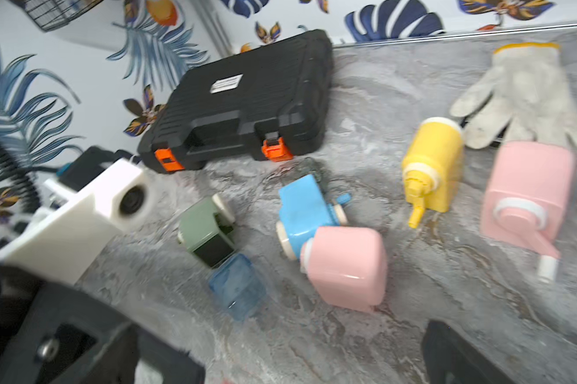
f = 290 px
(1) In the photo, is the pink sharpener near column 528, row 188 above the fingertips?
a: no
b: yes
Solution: b
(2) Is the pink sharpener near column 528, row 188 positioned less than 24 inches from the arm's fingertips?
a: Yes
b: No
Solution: a
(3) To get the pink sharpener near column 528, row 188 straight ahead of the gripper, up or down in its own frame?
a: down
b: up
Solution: a
